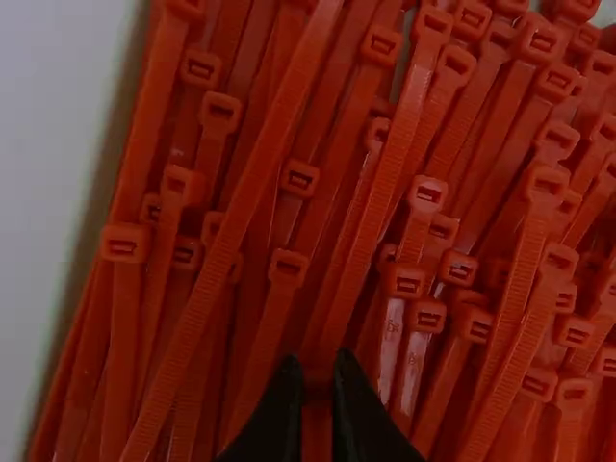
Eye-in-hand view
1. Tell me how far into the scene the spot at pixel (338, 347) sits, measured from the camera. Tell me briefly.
Around 3.7 in.
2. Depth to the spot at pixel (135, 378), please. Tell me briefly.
About 3.4 in from the camera.
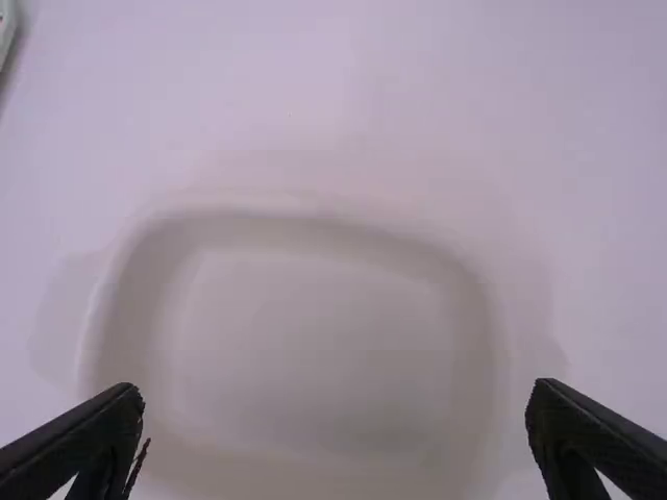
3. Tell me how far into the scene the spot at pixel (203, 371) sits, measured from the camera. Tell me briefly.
Around 8.5 in.
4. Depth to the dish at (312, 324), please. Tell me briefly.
About 8.7 in from the camera.
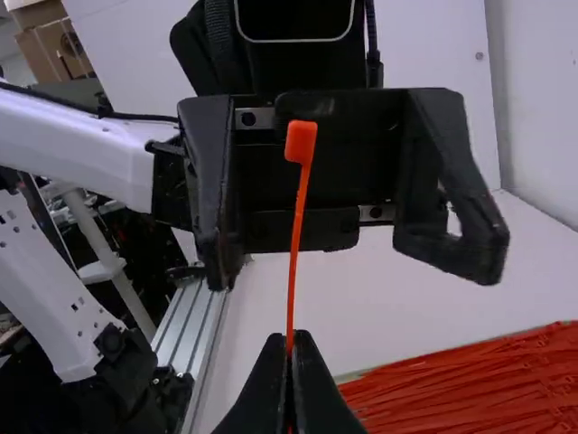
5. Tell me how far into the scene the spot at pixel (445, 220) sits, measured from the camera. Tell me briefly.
Around 5.6 in.
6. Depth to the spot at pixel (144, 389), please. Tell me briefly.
About 15.8 in from the camera.
